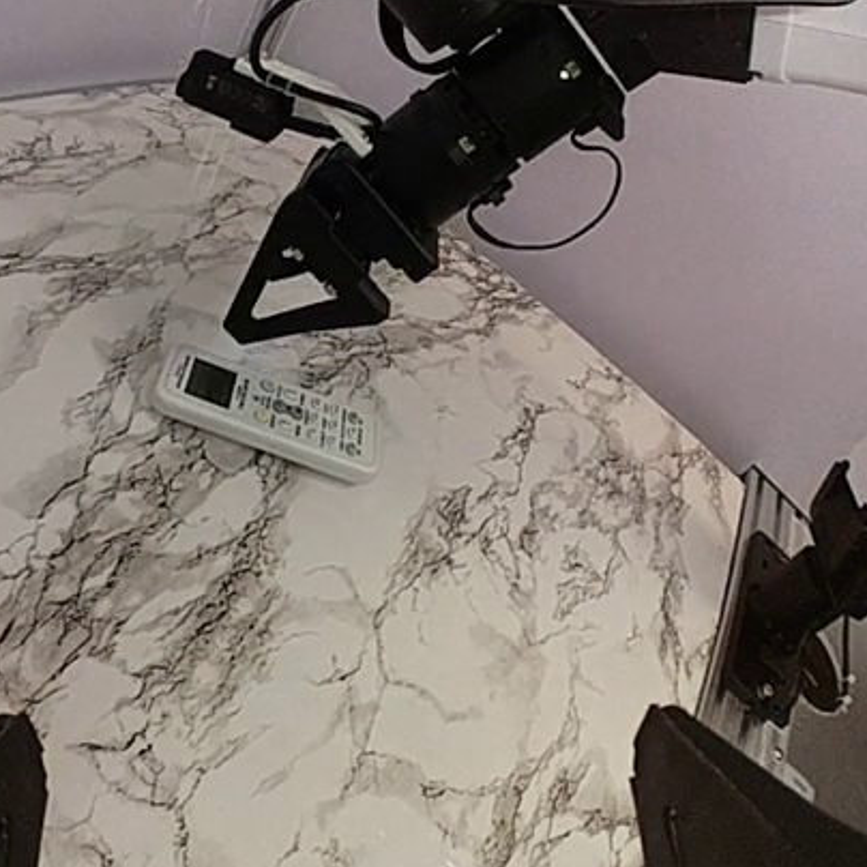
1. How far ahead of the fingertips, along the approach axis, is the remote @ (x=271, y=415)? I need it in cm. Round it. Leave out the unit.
29
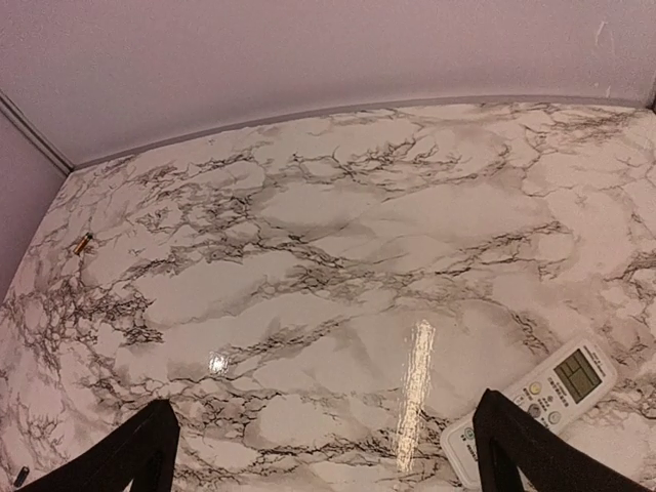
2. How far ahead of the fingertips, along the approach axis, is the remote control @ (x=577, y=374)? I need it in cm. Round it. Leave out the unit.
6
